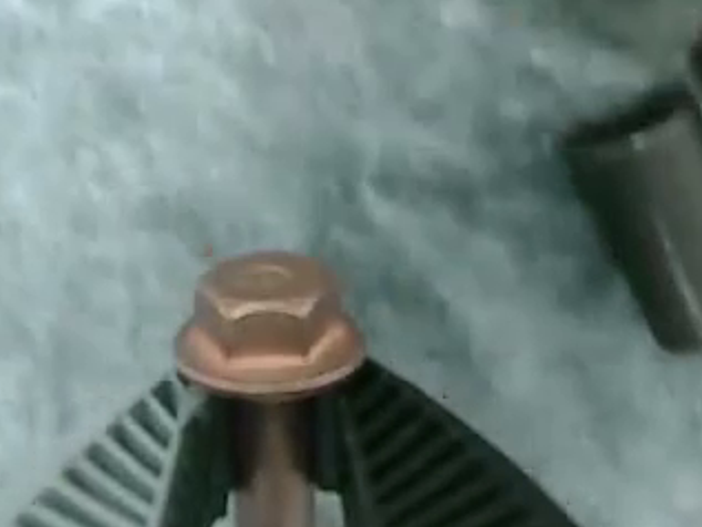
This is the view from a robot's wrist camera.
What's the z-distance of the surface at (415,503) from the camera (mm)? 96 mm
Camera-to-surface at (665,410) range (mm)? 145 mm
So how far away from us is the surface at (689,337) in this picture (mm)? 130 mm
the depth at the surface at (173,432) (mm)? 104 mm
